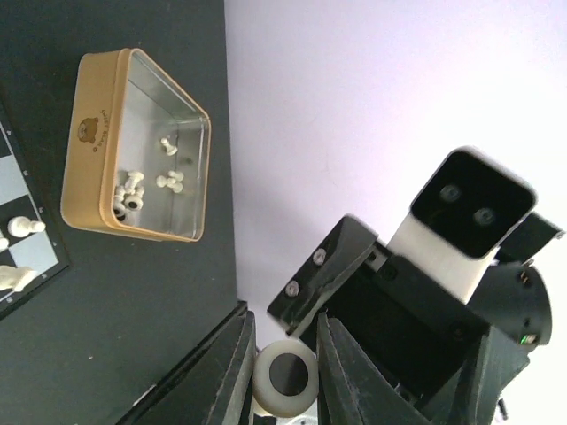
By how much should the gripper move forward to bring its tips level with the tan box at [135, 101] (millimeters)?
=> 362
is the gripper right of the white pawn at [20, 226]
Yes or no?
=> Yes.
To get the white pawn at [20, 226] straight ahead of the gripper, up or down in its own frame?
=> down
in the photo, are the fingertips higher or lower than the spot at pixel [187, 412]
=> Higher.
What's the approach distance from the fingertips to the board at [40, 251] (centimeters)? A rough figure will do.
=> 17
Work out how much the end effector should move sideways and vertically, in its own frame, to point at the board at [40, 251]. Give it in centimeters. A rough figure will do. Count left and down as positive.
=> [20, 8]
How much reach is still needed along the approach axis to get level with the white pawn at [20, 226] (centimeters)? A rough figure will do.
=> 15
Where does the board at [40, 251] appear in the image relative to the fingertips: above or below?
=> Above.
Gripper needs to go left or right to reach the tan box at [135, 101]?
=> left
